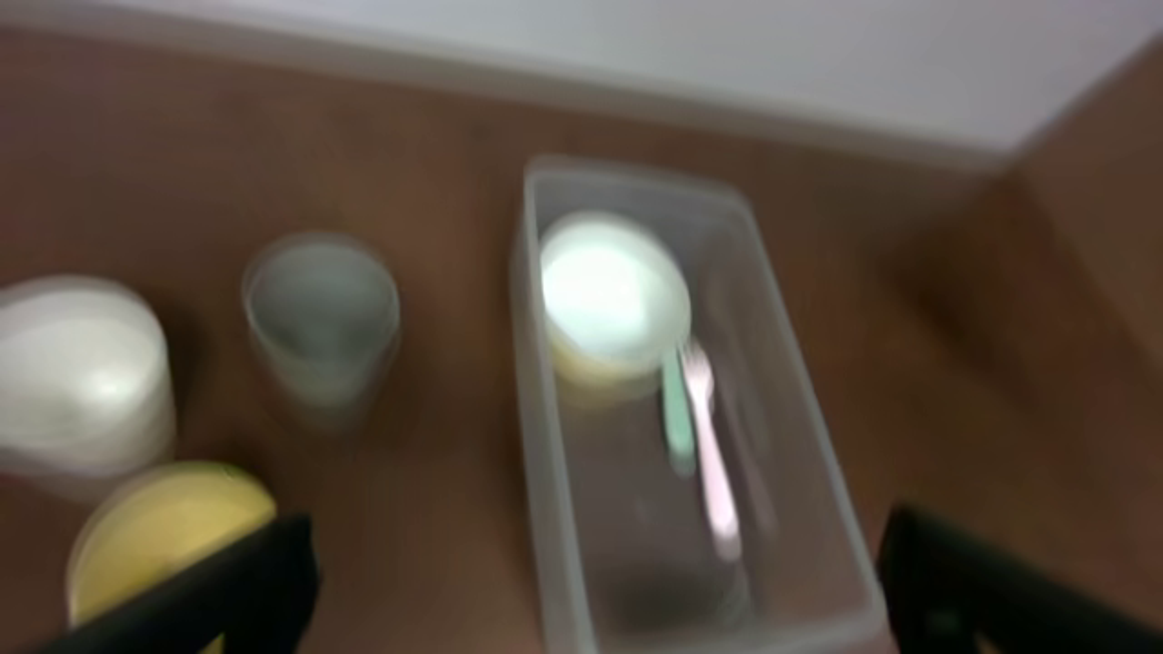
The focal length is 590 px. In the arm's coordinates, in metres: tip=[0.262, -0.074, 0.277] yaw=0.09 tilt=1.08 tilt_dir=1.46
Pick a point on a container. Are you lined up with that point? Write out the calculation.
Container: at (644, 593)
Where the gripper would land, going straight down: below the image
Offset right in the image ≈ 0.153 m
Offset up in the image ≈ 0.046 m
Image right, in the arm's axes = (cos(yaw), sin(yaw)) = (cos(0.09), sin(0.09)) = (0.996, 0.090)
Image up, in the arm's axes = (-sin(yaw), cos(yaw)) = (-0.090, 0.996)
Move = offset right * image right + offset up * image up = 0.153 * (0.996, 0.090) + 0.046 * (-0.090, 0.996) = (0.148, 0.060) m
New position = tip + move = (0.262, -0.074) + (0.148, 0.060) = (0.410, -0.014) m
Length of the move = sqrt(0.148^2 + 0.060^2) = 0.160 m
Lined up (within 0.02 m)? 0.160 >= 0.02, so no
